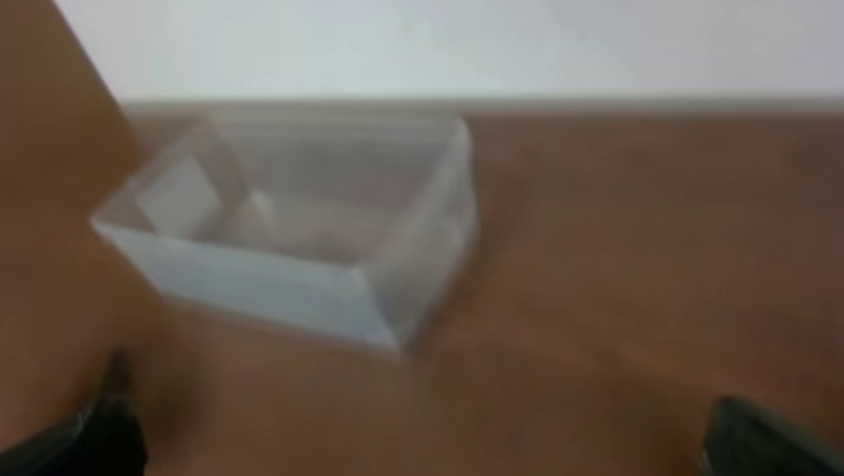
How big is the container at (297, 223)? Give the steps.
Real size ≈ 33.1 cm
Edges: (104, 237), (476, 233)
Apparent size = √((476 − 104)² + (237 − 233)²) = 372 px
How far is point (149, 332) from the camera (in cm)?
53.5
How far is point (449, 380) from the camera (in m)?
0.41
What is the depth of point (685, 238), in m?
0.44
